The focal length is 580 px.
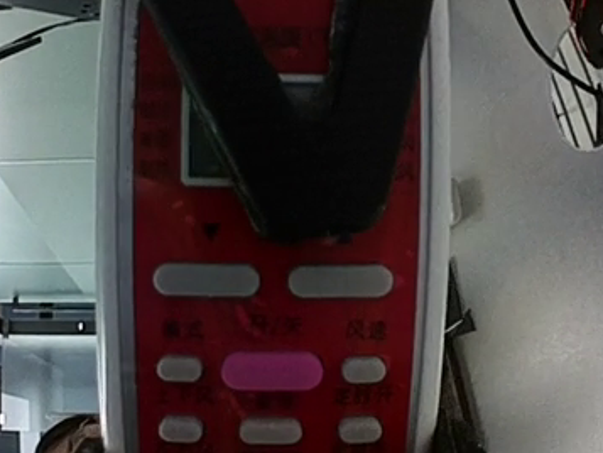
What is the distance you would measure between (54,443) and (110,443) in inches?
46.96

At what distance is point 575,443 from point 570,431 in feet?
0.038

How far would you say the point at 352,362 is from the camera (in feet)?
0.276

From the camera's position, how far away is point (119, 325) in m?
0.081

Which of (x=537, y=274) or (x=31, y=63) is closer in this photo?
(x=537, y=274)

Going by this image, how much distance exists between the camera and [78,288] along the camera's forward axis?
3.224 m

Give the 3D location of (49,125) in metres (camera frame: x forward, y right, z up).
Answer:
(1.498, -0.701, 0.273)

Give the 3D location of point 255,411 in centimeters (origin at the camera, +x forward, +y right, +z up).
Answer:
(8.4, -0.6, -2.8)

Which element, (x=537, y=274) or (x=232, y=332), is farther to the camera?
(x=537, y=274)

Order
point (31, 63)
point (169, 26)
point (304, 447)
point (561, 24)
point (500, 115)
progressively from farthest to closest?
point (31, 63), point (500, 115), point (561, 24), point (304, 447), point (169, 26)

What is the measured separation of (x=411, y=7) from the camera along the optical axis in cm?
6.8

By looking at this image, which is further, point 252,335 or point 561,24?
point 561,24

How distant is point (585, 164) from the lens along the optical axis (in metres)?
0.413

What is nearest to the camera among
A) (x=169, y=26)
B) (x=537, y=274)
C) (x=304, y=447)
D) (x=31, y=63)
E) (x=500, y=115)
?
(x=169, y=26)

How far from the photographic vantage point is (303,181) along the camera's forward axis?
0.071 metres

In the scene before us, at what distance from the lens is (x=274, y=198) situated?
71mm

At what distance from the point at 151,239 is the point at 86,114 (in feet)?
4.971

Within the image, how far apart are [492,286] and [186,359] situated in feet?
1.749

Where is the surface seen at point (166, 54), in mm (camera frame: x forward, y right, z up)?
(77, -19, 24)

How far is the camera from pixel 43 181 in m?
1.825

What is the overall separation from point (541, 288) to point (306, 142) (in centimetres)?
46.8

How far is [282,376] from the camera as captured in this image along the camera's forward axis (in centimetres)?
8.3
